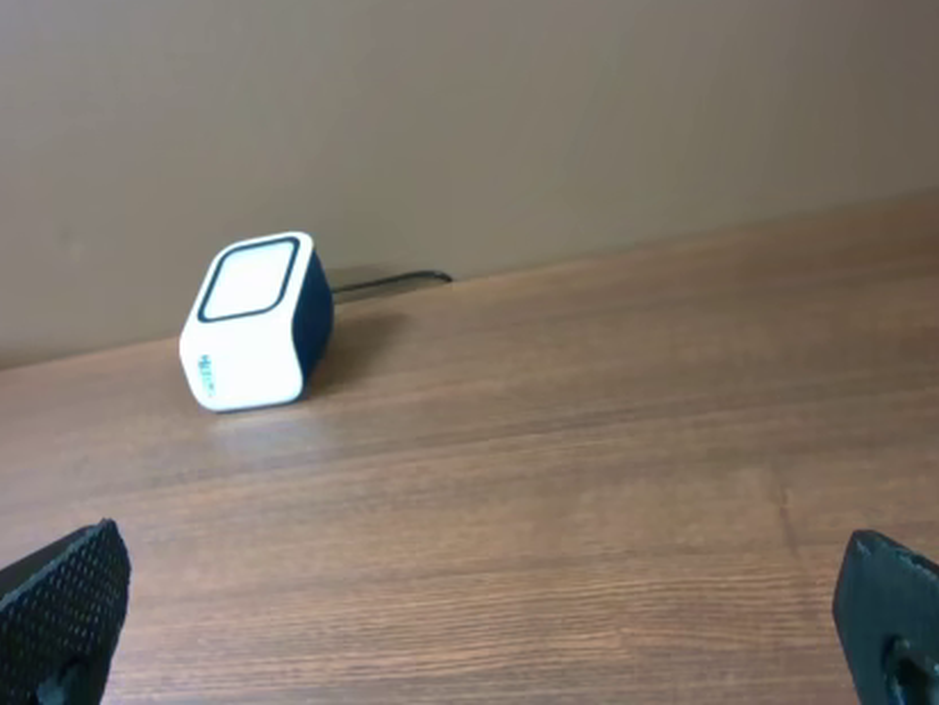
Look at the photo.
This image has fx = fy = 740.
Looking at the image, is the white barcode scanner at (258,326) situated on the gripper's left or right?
Left
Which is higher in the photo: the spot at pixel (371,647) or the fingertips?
The fingertips
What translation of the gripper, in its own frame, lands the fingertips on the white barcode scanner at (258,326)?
Left 15.8cm; down 16.2cm; forward 38.2cm
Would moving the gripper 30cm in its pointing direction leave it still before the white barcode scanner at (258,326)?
Yes
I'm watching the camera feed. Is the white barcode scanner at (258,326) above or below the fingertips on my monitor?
Above
